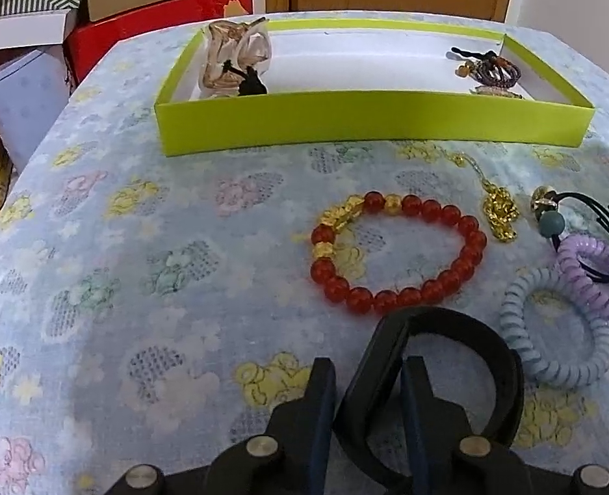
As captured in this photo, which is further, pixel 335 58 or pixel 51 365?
pixel 335 58

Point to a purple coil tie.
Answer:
(608, 276)

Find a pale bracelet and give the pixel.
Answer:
[234, 56]

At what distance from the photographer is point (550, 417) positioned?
4.32 inches

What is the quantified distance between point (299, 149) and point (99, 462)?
0.588 feet

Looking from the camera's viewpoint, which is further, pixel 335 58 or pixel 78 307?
pixel 335 58

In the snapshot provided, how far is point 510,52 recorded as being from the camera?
298 mm

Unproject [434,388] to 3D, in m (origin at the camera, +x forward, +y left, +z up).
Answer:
(0.123, -0.043, -0.047)

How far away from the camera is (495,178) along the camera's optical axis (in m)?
0.199

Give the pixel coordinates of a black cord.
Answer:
(551, 215)

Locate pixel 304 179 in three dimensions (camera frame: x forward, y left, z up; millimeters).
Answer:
(199, 0, 34)

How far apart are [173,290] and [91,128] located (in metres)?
0.179

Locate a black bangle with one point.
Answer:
(476, 337)

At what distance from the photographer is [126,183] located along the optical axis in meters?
0.206

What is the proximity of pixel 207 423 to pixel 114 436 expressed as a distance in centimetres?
3.5

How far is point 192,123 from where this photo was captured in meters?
0.206

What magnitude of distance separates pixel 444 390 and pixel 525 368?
30 millimetres

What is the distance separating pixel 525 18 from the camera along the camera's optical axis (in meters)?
1.178

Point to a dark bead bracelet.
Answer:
[492, 68]

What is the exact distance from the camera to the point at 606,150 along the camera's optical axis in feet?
0.739

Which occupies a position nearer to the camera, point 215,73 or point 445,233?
point 445,233

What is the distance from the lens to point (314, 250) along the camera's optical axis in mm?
160

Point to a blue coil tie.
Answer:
(557,337)
